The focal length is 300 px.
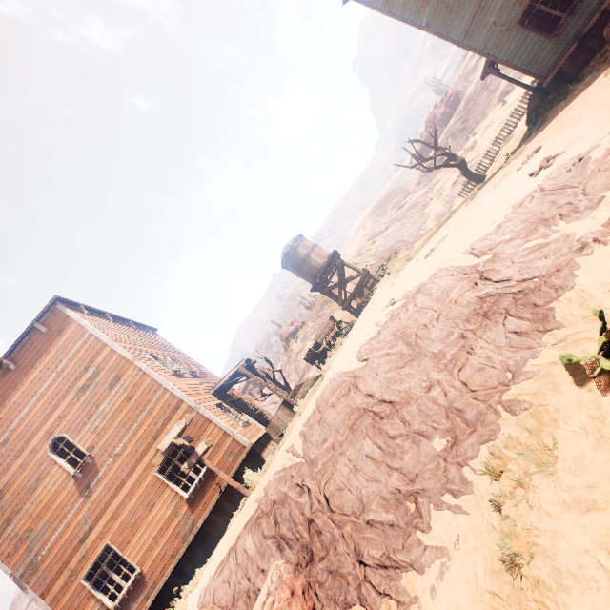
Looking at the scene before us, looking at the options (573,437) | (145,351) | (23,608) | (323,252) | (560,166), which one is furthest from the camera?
(23,608)

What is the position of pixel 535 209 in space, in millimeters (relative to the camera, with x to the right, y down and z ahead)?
(4236, -1763, 5613)

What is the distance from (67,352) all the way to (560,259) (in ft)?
51.9

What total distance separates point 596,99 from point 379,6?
40.0 ft

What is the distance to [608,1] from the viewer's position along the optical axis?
35.0ft

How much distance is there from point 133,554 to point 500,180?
18.0 meters

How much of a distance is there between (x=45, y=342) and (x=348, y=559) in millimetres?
13959

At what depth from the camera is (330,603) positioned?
4.48 meters

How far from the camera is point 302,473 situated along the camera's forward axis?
5930 millimetres

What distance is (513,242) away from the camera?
5570 millimetres

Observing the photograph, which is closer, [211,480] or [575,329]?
[575,329]

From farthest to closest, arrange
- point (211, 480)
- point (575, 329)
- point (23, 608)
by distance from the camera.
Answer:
point (23, 608) → point (211, 480) → point (575, 329)

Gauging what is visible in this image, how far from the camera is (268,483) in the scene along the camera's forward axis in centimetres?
652

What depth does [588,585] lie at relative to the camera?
2.34 meters

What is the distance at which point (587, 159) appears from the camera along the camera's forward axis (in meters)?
5.30

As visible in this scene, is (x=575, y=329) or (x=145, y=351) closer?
(x=575, y=329)

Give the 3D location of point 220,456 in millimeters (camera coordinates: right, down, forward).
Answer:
(-3113, 5576, 11258)

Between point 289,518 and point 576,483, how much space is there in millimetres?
4522

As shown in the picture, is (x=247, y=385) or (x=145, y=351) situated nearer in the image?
(x=145, y=351)

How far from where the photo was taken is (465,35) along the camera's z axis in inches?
533

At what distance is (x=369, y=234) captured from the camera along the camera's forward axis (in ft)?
146

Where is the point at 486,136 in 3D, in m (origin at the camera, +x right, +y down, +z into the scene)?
(18.98, -17.58, 31.88)

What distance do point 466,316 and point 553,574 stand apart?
3493 millimetres
